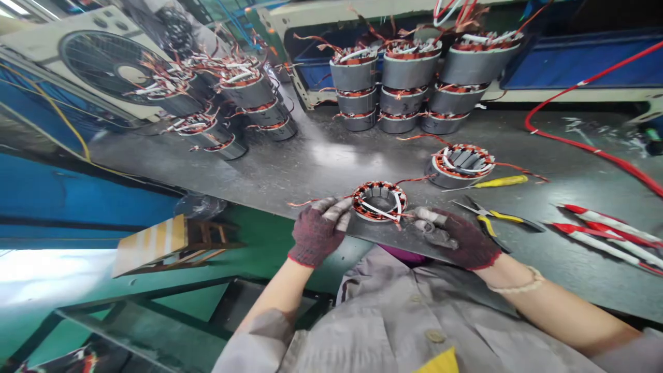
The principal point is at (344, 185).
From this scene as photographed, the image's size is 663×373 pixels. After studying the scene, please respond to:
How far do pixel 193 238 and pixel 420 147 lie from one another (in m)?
1.341

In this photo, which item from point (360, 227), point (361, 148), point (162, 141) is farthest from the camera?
point (162, 141)

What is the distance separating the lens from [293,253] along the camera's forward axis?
0.909ft

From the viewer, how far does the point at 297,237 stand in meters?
0.271

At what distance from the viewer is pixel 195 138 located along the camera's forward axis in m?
0.490

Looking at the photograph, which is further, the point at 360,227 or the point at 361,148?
the point at 361,148

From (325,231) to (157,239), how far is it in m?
1.180

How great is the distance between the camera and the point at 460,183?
0.411 metres

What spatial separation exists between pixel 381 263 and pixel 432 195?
0.932 feet

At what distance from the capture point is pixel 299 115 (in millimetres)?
688

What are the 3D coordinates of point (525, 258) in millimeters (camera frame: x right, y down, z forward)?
(346, 186, 310)

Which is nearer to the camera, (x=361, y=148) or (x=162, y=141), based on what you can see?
(x=361, y=148)

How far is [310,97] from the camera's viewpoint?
64.2cm

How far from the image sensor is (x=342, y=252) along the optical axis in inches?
41.29

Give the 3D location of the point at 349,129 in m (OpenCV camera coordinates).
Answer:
(0.020, -0.262, 0.570)

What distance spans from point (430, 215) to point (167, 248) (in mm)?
1219

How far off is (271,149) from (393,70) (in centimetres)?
48.2

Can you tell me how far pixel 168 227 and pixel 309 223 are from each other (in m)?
1.149

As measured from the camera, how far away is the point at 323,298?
83.7cm

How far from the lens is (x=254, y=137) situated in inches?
26.01

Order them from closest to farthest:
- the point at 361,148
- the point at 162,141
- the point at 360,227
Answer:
the point at 360,227 → the point at 361,148 → the point at 162,141

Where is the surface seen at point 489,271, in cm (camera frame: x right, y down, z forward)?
(21.5, 17.0, 24.1)
